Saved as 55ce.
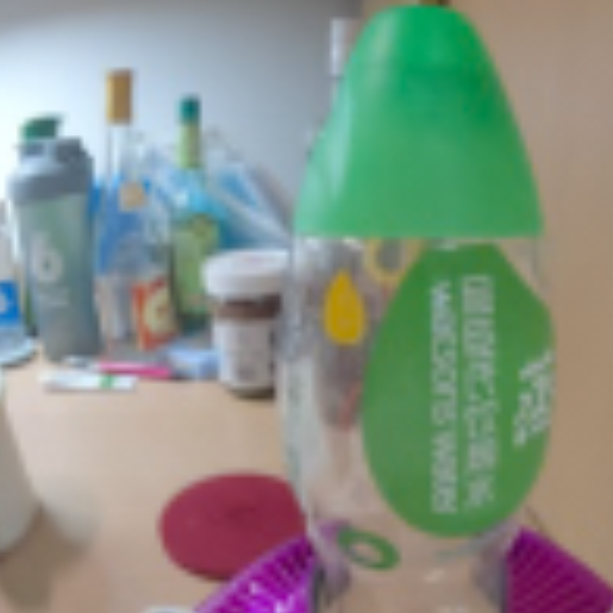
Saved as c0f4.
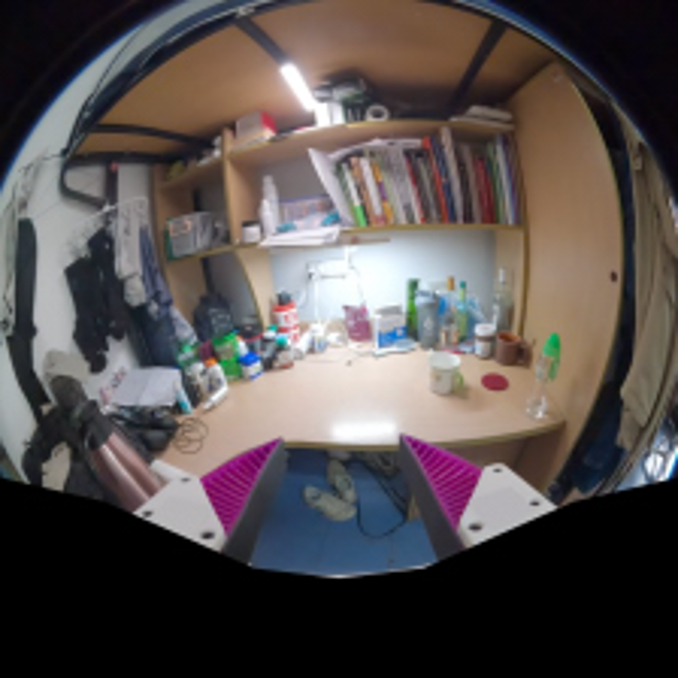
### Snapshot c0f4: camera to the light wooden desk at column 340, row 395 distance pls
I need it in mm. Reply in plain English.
Looking through the camera, the light wooden desk at column 340, row 395 is about 779 millimetres away.

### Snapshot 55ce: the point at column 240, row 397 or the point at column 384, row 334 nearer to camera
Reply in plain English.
The point at column 240, row 397 and the point at column 384, row 334 differ in depth, and the closer of them is the point at column 384, row 334.

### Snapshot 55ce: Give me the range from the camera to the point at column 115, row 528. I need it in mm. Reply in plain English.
Seen from the camera, the point at column 115, row 528 lies at a depth of 295 millimetres.

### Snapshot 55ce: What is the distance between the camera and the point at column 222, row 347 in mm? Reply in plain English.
Seen from the camera, the point at column 222, row 347 lies at a depth of 439 millimetres.

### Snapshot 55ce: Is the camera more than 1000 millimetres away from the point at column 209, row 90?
No

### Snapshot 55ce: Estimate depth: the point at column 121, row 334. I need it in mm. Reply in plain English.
The picture puts the point at column 121, row 334 at a depth of 511 millimetres.

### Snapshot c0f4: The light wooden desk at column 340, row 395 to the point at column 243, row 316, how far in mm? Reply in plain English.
The distance from the light wooden desk at column 340, row 395 to the point at column 243, row 316 is 791 millimetres.

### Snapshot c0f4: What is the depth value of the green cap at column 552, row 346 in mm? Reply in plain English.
Looking through the camera, the green cap at column 552, row 346 is about 458 millimetres away.

